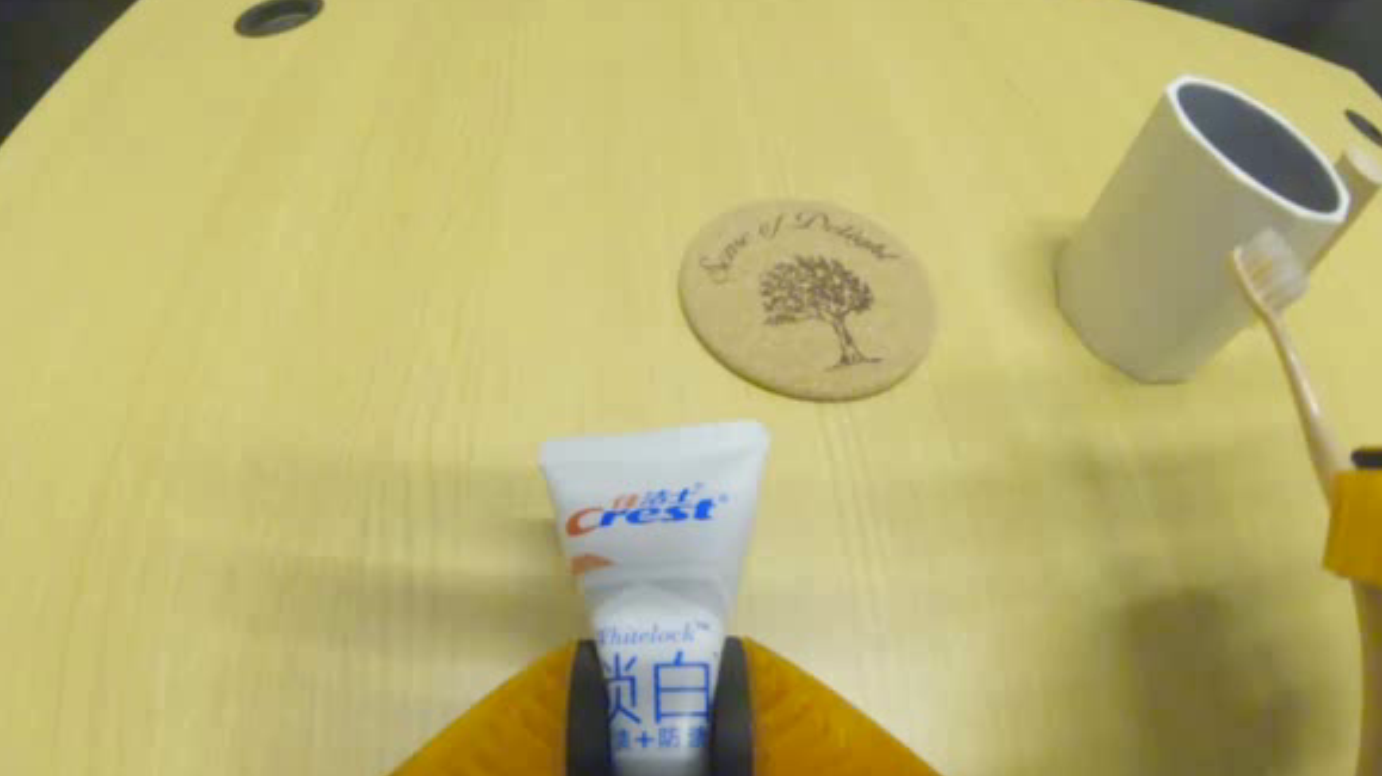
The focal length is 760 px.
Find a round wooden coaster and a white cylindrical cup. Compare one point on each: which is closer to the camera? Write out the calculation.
Round wooden coaster: pixel (805, 280), depth ≈ 29.6 cm
White cylindrical cup: pixel (1218, 180), depth ≈ 19.9 cm
Comparison: 19.9 < 29.6
Closer to the camera: white cylindrical cup
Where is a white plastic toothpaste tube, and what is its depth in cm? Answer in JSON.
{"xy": [667, 579], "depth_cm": 14.1}
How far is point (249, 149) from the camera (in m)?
0.349
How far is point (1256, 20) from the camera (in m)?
0.659
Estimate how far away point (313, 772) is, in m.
0.164
